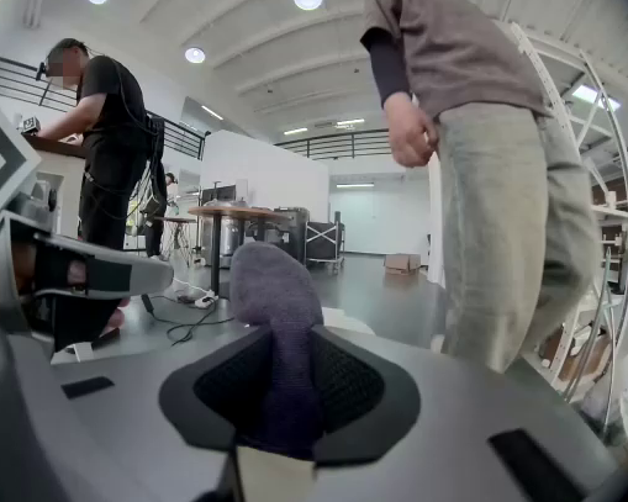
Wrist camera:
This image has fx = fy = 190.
The distance from the camera to point (374, 96) is 17.4 feet.
The z-distance from the camera to point (290, 65) is 13.6 feet.
The scene depth at point (178, 263) is 8.5 feet.
The depth of point (237, 65) is 12.8 feet.
From the viewpoint of this photo, point (349, 164) is 15.8 feet away.
The range from the camera to point (360, 84) is 15.8 feet.
